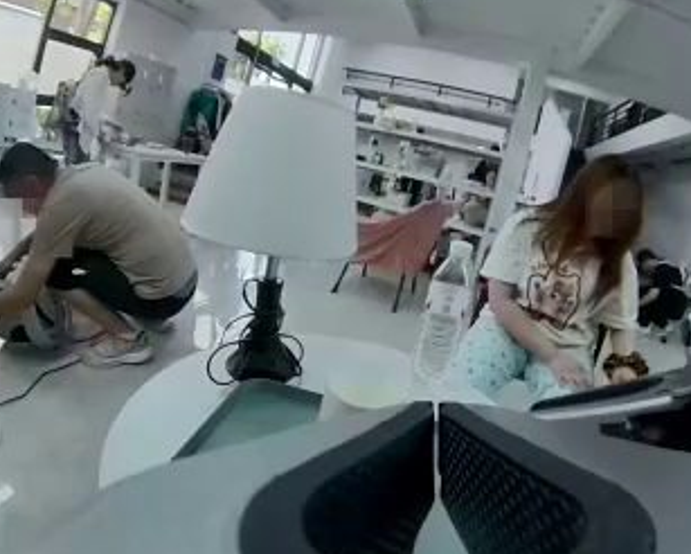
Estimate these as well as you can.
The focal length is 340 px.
Operator: Identify whichever of the spot at 653,66 and the spot at 142,311 lies farther from the camera.
Robot: spot at 653,66
Operator: Please report the distance between the lens and the spot at 689,84. Report lengths in metres. Roughly is fine. Leave out the unit.
Robot: 2.2
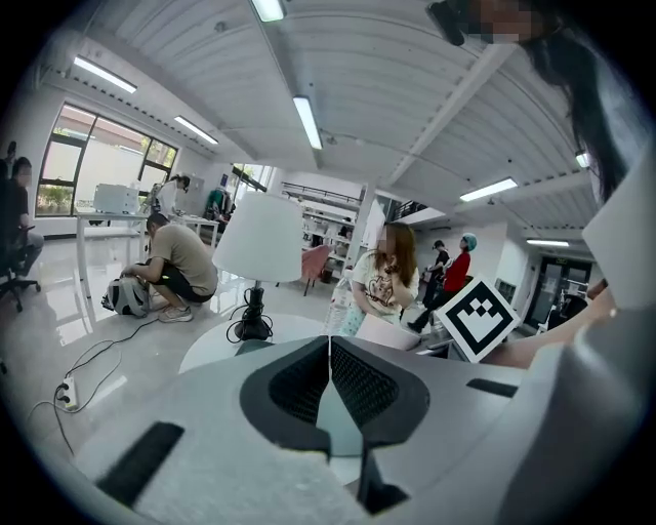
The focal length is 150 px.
Operator: Identify whichever of the spot at 224,213 and the spot at 268,306 lies farther from the camera.
Robot: spot at 224,213
Operator: Please report the distance between the lens and the spot at 435,147. Report lengths in metres. Roughly is fine. Leave out the unit.
Robot: 1.9
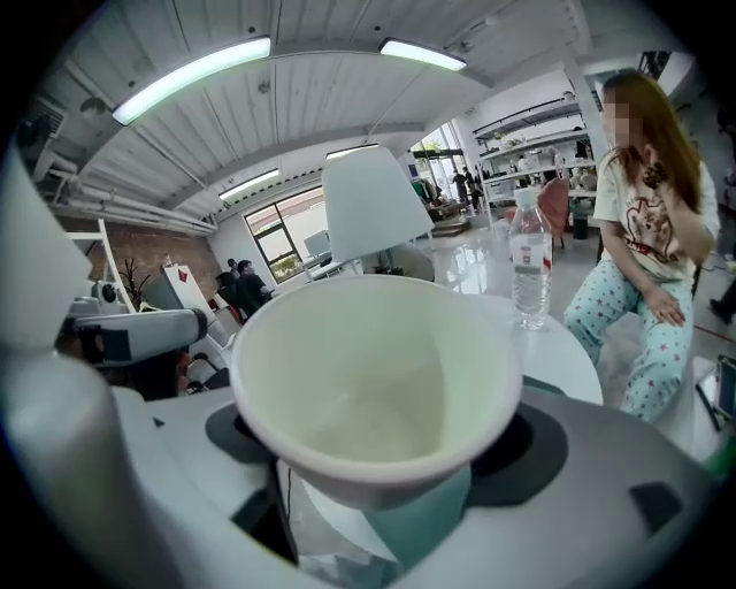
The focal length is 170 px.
Operator: Identify whichever of the spot at 446,200 and the spot at 484,182 lies farther from the camera.
Robot: spot at 446,200
Operator: Please report the distance between the lens and the spot at 297,214. Report lengths in metres. Roughly is fine. Leave out the unit.
Robot: 4.3
